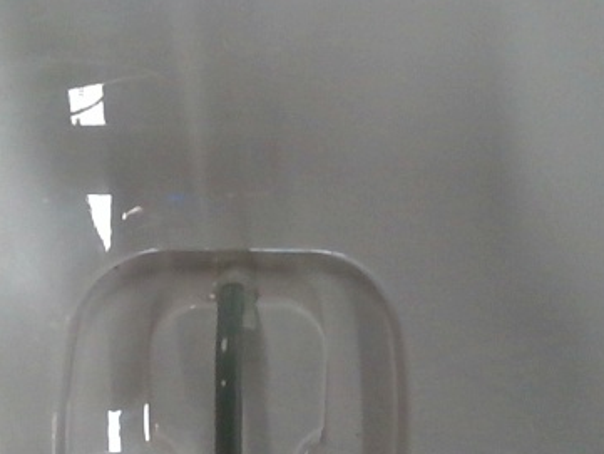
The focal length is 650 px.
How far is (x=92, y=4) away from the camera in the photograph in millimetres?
193

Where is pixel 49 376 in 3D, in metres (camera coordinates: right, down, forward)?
(-0.080, 0.047, 0.197)

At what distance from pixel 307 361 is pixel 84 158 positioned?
96 mm

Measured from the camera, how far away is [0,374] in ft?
0.642

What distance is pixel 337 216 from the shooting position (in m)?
0.215

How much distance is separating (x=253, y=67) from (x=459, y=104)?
0.221 feet

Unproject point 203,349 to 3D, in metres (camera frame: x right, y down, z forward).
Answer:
(-0.031, 0.038, 0.198)

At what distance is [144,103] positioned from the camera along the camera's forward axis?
19.9 cm

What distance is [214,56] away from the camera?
20.0 cm

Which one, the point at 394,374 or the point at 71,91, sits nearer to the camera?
the point at 71,91

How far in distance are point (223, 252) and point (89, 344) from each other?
0.051m

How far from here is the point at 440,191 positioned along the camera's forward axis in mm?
220

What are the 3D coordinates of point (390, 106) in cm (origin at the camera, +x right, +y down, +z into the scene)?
(2.8, -3.8, 21.3)

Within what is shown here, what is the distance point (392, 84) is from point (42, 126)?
109 millimetres

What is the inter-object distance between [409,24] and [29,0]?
0.114 meters

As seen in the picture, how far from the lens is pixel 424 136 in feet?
0.710

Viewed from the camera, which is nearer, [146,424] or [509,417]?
[146,424]

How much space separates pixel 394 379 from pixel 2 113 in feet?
0.499

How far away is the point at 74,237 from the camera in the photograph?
0.652 ft

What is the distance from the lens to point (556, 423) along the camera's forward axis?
234 millimetres
